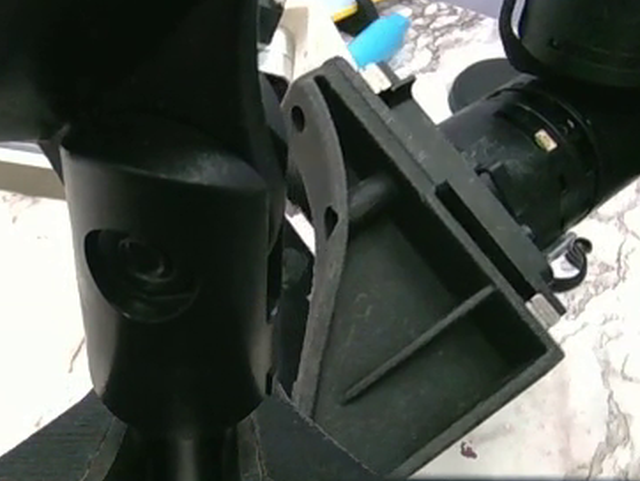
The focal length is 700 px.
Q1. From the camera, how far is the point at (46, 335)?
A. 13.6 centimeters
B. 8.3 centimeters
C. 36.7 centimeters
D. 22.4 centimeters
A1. C.

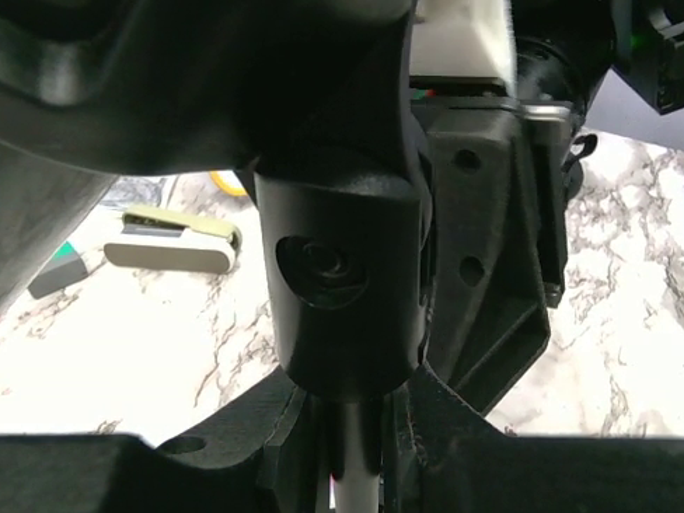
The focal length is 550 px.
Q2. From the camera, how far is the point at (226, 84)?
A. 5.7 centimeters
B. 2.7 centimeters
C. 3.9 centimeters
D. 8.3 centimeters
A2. A.

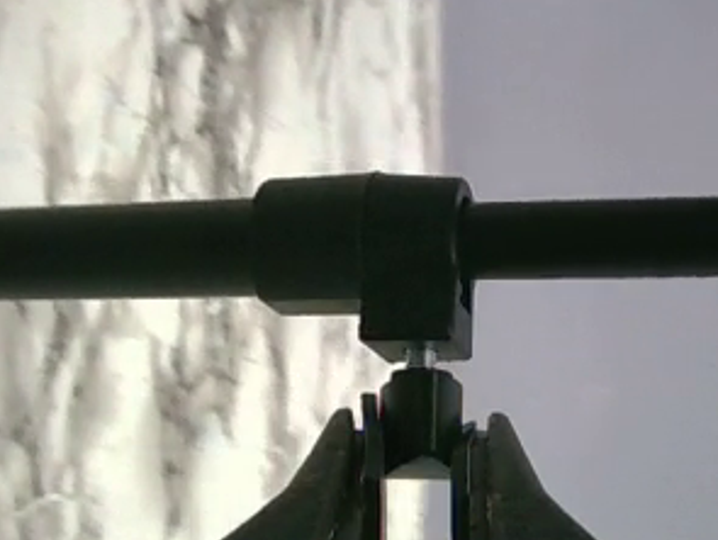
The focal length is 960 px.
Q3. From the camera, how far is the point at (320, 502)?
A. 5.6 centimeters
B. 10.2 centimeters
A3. B.

